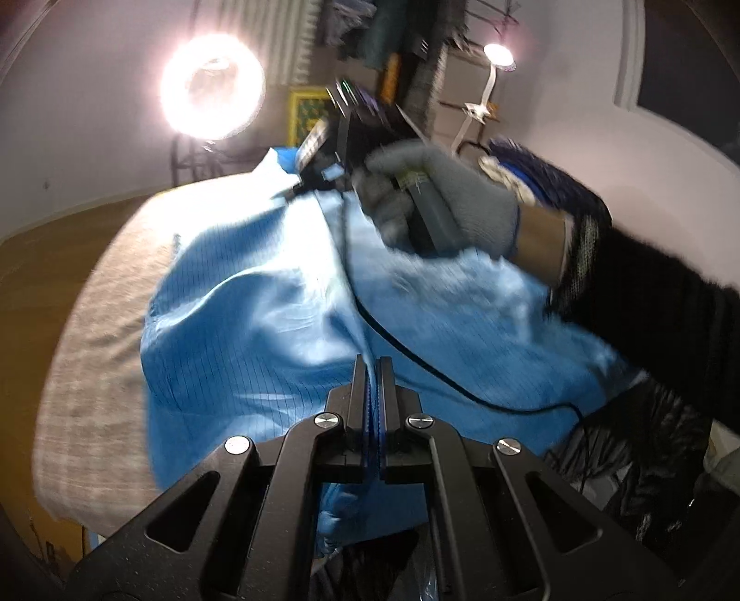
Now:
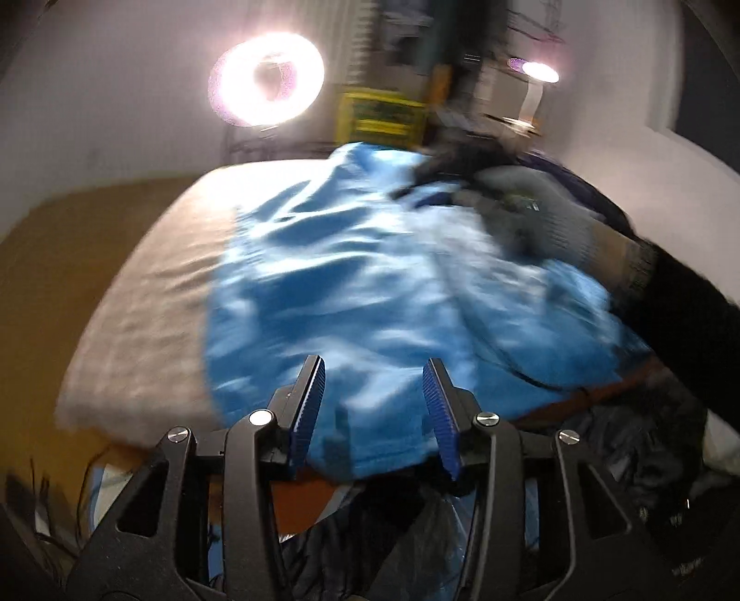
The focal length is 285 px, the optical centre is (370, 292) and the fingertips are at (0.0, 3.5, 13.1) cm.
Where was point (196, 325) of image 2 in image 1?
[136, 409]
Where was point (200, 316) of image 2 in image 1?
[138, 397]
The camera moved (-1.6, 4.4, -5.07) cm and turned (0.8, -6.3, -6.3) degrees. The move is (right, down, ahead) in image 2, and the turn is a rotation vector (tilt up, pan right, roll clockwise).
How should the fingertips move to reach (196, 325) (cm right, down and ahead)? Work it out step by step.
Match in image 1: (136, 409)
Lens distortion: too large to triangulate
Estimated depth ≈ 22.4 cm
Right of the camera ≈ -15.9 cm
Down from the camera ≈ 3.0 cm
From the fingertips = (right, down, depth) - fingertips = (-15.9, 3.0, 22.4) - (0.0, 3.5, 13.1) = (-15.9, -0.5, 9.3) cm
Would the fingertips close on that exact spot? no
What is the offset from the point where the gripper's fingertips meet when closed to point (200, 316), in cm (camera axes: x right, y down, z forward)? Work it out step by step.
Match in image 1: (138, 397)
Lens distortion: too large to triangulate
Estimated depth ≈ 23.3 cm
Right of the camera ≈ -16.0 cm
Down from the camera ≈ 2.2 cm
From the fingertips = (right, down, depth) - fingertips = (-16.0, 2.2, 23.3) - (0.0, 3.5, 13.1) = (-16.0, -1.3, 10.2) cm
Would the fingertips close on that exact spot? no
